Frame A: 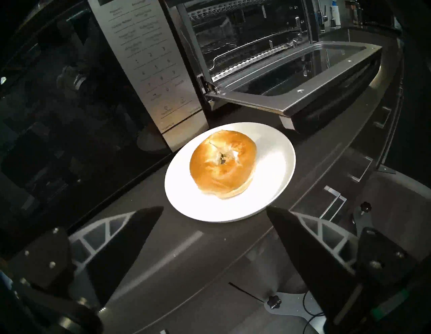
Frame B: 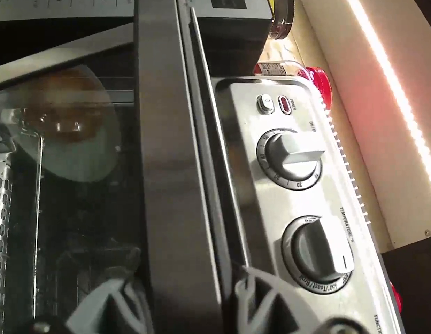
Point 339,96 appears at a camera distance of 78.9 cm.
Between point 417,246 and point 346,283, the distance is 39.9 cm.
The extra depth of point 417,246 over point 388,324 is 31.6 cm.
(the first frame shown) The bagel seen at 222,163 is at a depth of 20.0 cm.
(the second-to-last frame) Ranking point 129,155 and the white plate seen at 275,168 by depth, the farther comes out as point 129,155.
